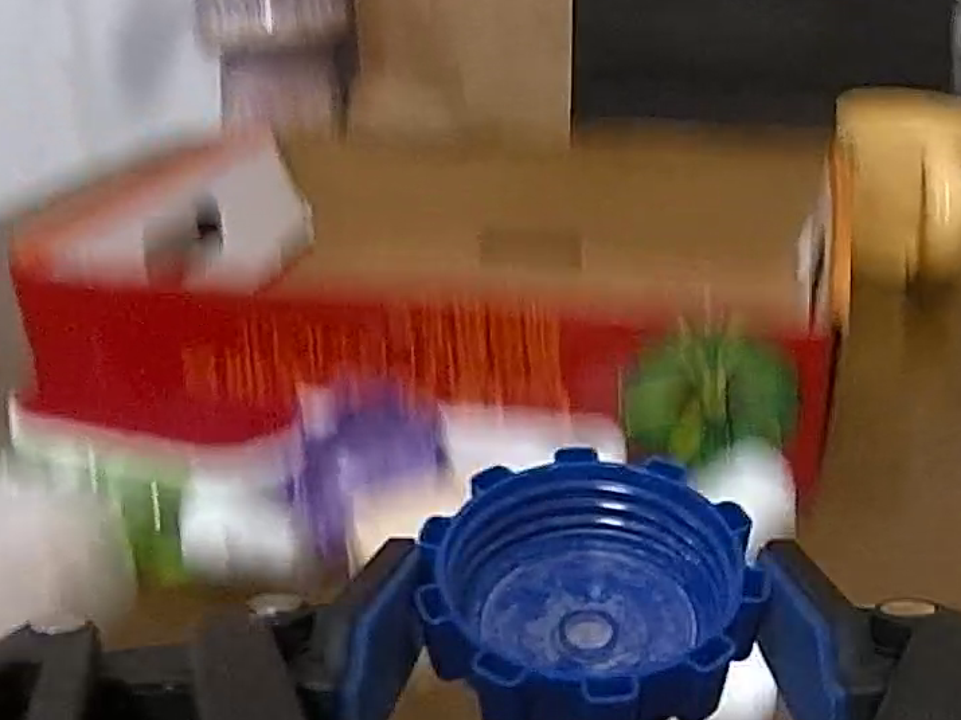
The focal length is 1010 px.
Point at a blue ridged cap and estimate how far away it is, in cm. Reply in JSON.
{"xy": [593, 597], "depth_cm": 13.8}
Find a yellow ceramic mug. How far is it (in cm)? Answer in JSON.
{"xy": [922, 160], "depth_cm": 49.7}
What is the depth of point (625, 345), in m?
0.32
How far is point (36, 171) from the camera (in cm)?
104.8
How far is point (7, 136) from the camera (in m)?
1.04
